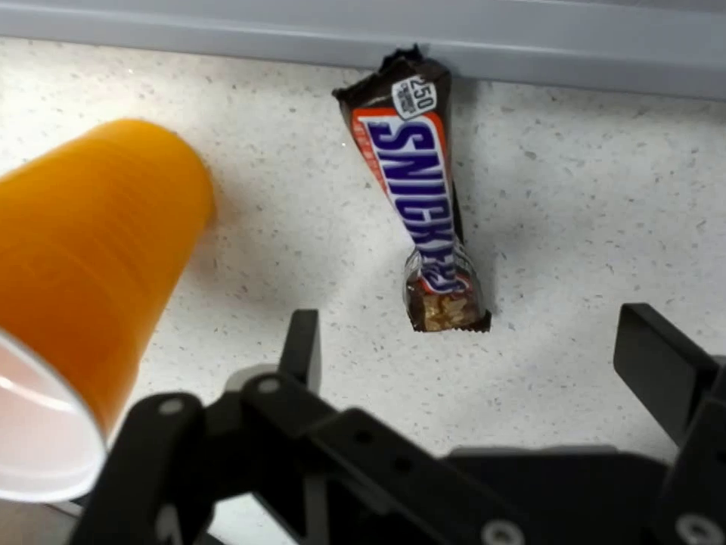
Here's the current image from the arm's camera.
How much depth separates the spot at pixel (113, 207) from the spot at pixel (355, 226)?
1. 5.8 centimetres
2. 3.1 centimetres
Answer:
1
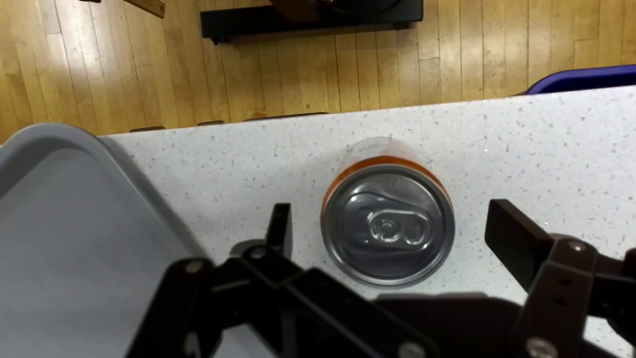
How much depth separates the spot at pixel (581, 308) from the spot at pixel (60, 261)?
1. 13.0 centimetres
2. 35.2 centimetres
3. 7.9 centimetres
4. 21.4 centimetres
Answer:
4
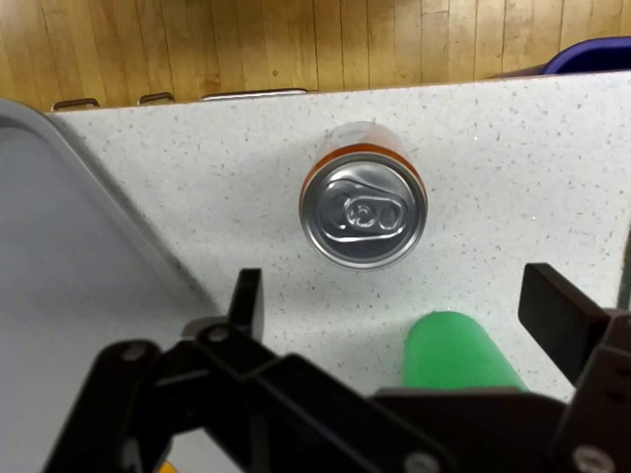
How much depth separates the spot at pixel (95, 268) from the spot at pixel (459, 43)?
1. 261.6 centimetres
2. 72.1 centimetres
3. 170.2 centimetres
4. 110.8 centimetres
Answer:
2
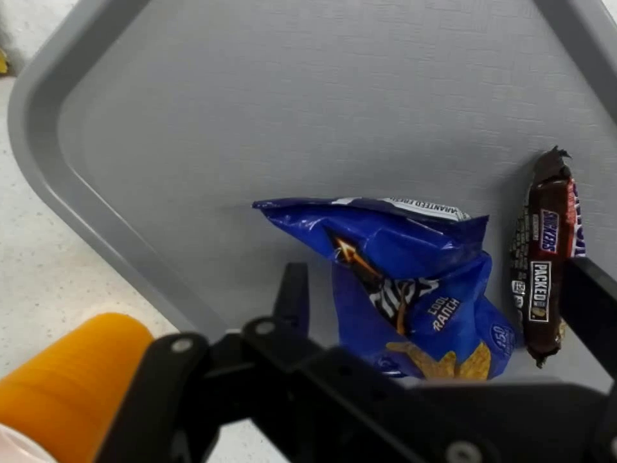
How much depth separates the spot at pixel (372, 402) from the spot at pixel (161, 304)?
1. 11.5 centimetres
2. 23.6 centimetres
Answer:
2
